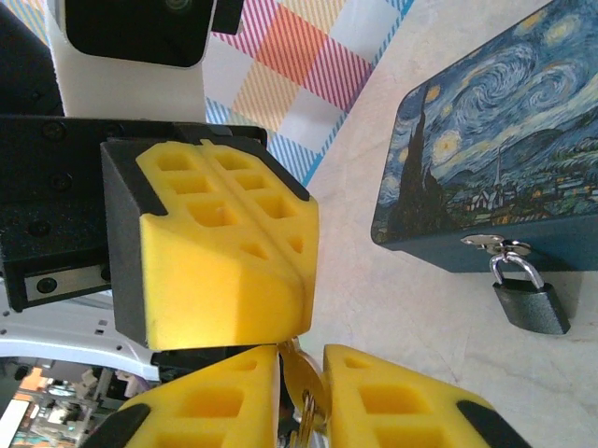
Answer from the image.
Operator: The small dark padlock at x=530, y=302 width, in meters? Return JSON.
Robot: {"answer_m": 0.030}
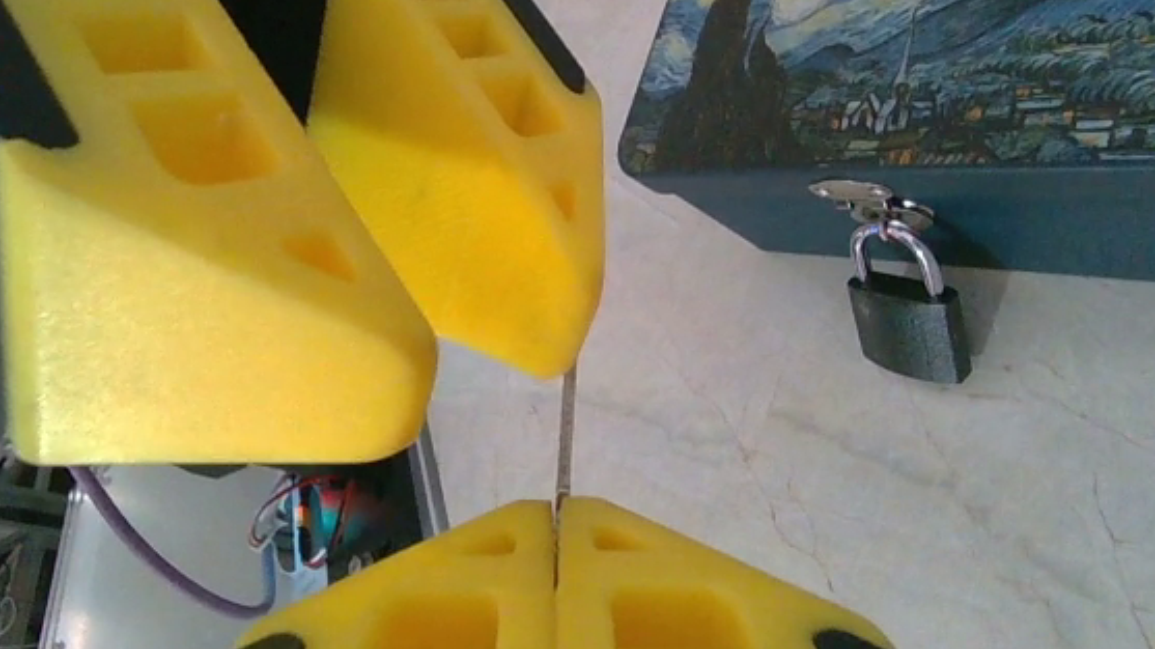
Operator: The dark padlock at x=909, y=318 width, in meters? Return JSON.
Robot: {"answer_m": 0.029}
